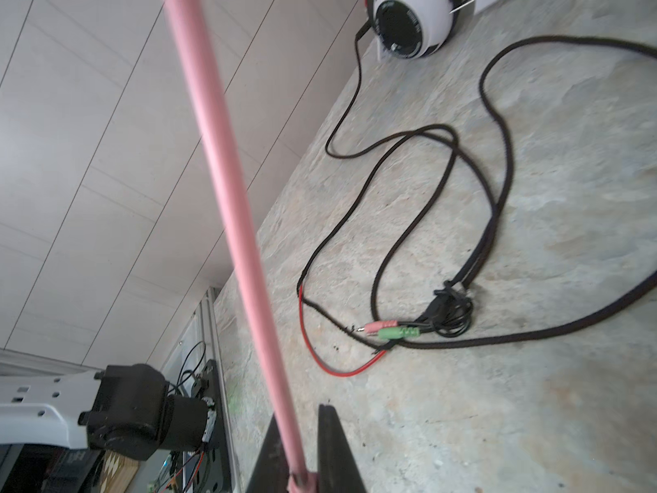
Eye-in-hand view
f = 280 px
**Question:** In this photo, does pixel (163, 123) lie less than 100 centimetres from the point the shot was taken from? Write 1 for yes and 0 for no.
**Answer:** 1

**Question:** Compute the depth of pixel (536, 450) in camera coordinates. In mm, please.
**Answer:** About 148 millimetres from the camera.

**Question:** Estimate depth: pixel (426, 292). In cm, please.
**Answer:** Its depth is about 23.4 centimetres.

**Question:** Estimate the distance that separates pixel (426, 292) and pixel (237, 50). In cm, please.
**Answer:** About 51.6 centimetres.

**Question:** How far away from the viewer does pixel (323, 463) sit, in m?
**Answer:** It's roughly 0.066 metres from the lens.

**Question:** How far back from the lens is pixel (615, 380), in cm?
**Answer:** 14.3 centimetres, roughly.

